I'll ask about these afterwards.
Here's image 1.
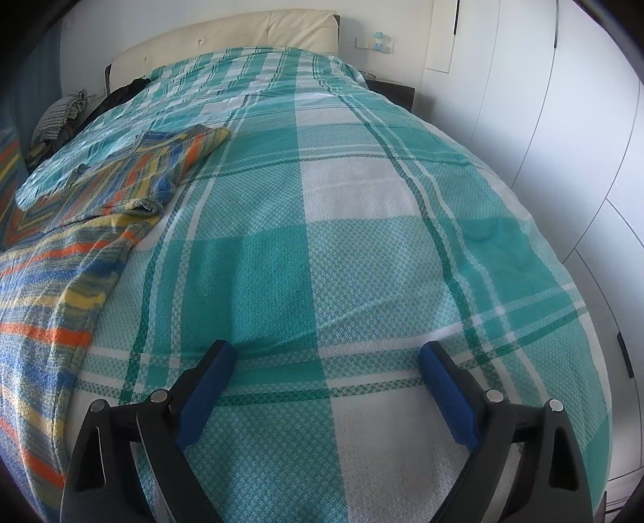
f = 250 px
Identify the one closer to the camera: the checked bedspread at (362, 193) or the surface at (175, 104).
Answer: the checked bedspread at (362, 193)
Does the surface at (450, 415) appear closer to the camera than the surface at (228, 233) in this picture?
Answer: yes
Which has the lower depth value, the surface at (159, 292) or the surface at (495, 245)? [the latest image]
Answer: the surface at (159, 292)
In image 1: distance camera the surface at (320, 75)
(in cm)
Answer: 81.6 centimetres
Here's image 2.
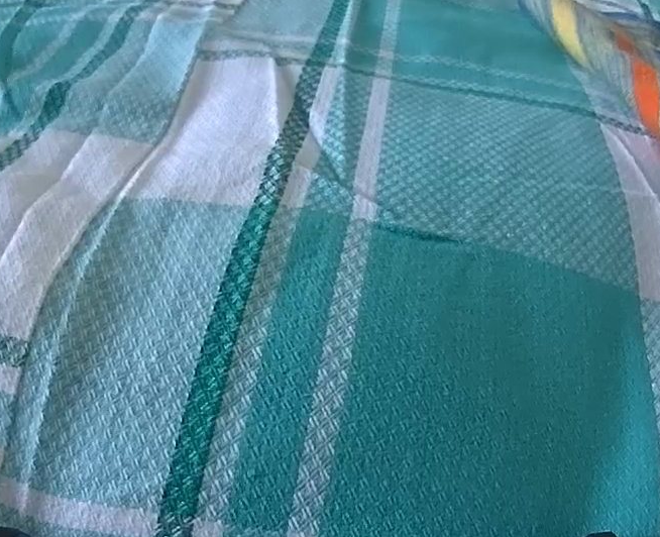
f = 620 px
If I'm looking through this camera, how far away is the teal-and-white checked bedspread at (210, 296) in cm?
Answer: 11.6 centimetres
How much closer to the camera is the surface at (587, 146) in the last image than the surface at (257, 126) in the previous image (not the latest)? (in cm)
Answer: 6.9 centimetres
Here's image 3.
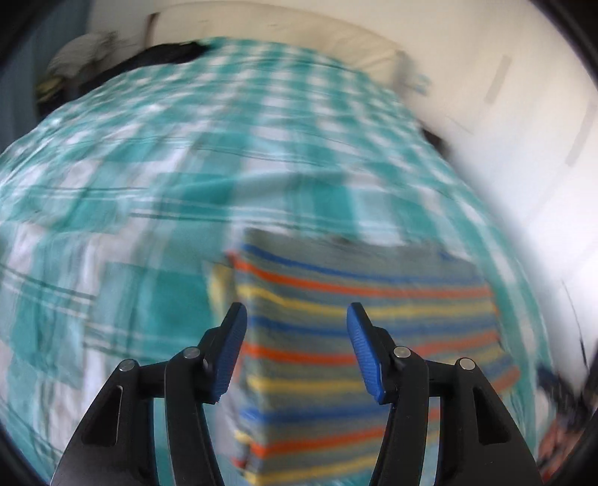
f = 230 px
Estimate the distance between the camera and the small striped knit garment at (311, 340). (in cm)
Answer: 18.7 centimetres
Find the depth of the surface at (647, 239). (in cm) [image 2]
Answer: 14.8 centimetres
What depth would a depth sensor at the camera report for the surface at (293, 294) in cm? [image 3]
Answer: 21.4 centimetres
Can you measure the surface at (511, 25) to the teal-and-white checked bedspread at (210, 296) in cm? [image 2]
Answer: 19.1 centimetres
